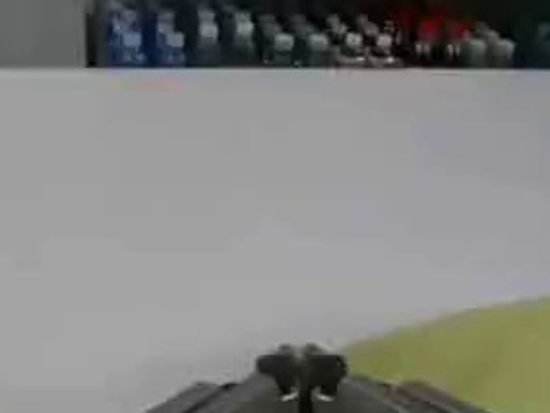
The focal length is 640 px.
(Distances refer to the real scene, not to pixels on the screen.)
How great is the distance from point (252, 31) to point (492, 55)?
0.52 metres

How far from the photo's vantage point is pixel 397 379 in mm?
229

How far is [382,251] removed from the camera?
0.974ft

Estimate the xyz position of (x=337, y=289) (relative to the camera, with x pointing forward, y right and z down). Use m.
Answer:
(0.270, 0.026, 0.035)

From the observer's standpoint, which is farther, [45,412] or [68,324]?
[68,324]

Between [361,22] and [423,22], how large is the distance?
0.442 ft

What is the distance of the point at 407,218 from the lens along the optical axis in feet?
1.06

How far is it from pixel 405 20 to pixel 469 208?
1.10 m

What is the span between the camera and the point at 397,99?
45.7 cm

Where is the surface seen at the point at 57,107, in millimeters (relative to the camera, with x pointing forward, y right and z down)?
(385, -132, -60)

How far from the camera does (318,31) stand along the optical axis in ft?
4.31

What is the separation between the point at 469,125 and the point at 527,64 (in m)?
1.10

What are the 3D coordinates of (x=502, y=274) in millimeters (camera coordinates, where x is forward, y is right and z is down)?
(293, 104, 31)

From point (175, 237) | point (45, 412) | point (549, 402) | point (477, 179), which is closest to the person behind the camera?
point (45, 412)

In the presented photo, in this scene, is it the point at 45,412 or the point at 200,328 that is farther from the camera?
the point at 200,328

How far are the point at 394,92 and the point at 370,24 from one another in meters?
0.98

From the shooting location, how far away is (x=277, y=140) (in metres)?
0.38

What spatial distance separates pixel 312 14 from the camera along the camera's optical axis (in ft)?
4.58

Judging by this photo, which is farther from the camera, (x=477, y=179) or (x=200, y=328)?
(x=477, y=179)

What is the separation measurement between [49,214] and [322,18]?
1173 millimetres

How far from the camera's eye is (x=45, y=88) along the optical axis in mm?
407

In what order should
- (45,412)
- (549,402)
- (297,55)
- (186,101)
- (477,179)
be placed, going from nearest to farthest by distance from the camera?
(45,412) < (549,402) < (477,179) < (186,101) < (297,55)

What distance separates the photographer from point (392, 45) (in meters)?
1.34
